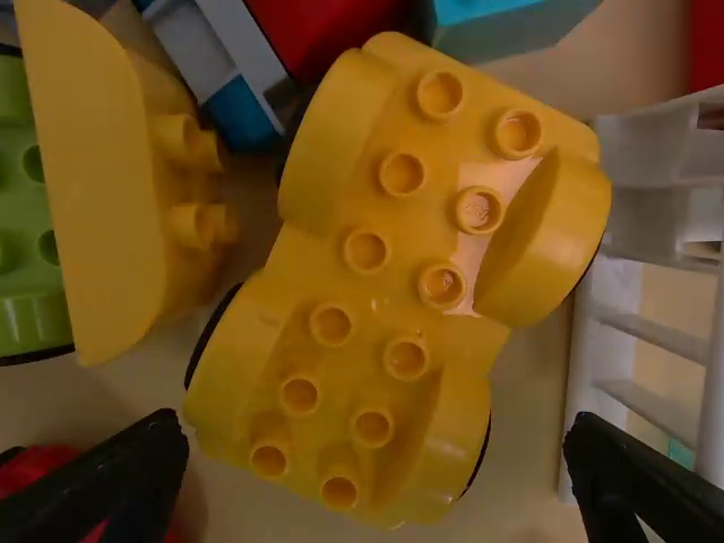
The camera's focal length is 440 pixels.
Hauling the red block seen at <308, 33> over to the curved yellow block seen at <144, 223>, which side of the red block seen at <308, 33> is the leading side, right or left?
=> Left
Suppose the curved yellow block seen at <144, 223> and the red block seen at <308, 33> trade spots. Would the curved yellow block seen at <144, 223> then be the one farther left in the image?
=> No
